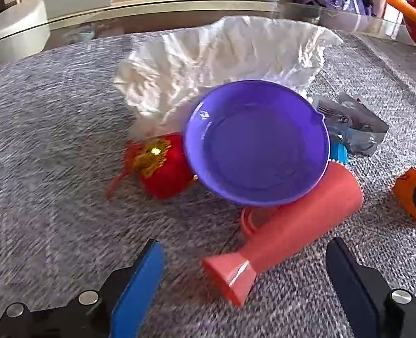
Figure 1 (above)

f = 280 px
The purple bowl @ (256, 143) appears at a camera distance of 6 inches.
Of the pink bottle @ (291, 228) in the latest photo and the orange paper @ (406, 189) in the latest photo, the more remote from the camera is the orange paper.
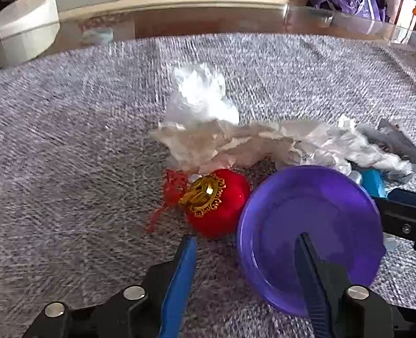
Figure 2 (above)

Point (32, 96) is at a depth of 9 inches.
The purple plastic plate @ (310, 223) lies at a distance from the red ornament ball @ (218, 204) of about 2 inches.
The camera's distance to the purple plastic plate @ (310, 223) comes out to 5 inches.
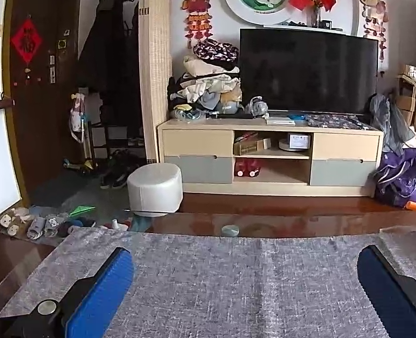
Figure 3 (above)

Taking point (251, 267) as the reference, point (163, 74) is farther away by 52 inches.
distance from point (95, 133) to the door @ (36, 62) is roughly 34 inches
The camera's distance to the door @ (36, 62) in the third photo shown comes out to 77 inches.
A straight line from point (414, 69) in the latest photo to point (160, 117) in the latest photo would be 76 inches long.
